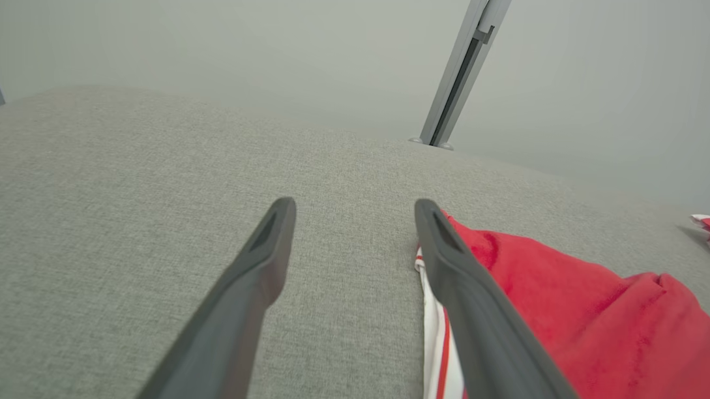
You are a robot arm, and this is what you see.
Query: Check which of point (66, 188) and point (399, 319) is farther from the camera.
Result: Point (66, 188).
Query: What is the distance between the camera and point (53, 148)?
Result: ~0.279 meters.
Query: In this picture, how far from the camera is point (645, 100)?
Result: ~0.668 meters.
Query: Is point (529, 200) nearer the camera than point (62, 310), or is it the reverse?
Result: Point (62, 310).
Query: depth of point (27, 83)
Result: ~0.686 meters.
